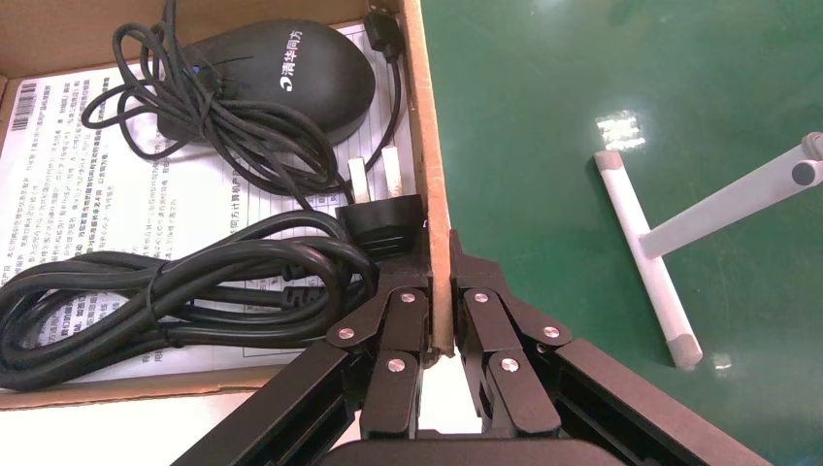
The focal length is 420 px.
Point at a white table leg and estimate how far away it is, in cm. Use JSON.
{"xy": [650, 271], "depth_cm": 107.0}
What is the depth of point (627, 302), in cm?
108.5
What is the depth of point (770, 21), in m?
1.387
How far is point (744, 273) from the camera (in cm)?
112.0
